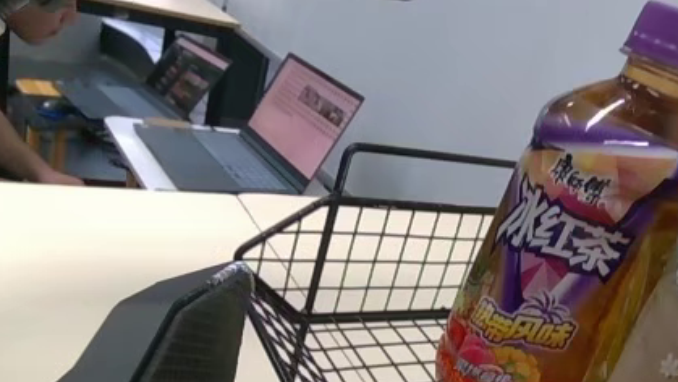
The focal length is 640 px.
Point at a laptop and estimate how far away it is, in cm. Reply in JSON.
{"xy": [288, 125], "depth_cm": 123.2}
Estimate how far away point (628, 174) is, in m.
0.18
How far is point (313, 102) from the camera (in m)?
1.21
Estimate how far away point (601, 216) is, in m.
0.18
